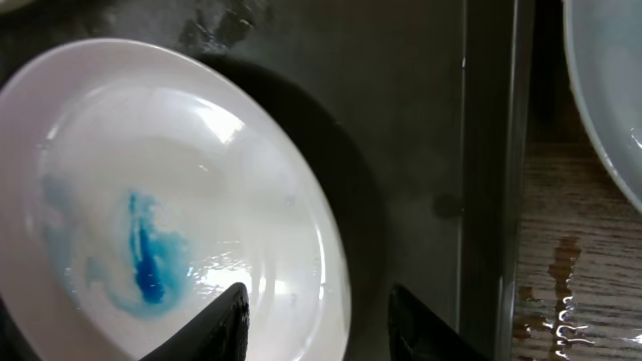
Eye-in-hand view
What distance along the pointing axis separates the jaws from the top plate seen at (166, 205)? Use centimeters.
5.7 centimeters.
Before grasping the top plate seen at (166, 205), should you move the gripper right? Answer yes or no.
No.
